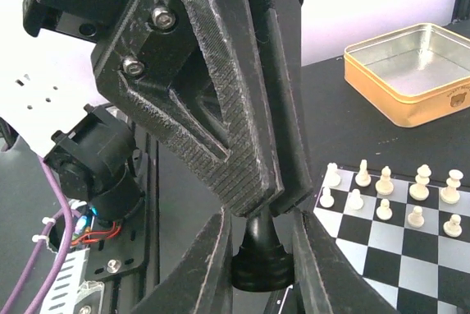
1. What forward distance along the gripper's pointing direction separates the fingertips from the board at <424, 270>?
13.5 centimeters
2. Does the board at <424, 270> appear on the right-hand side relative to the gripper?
Yes
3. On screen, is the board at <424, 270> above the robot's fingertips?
No
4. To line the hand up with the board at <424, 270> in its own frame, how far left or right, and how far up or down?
15.4 centimeters to the right and 18.5 centimeters down
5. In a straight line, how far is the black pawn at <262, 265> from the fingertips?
1.3 centimeters
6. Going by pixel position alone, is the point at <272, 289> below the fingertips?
Yes
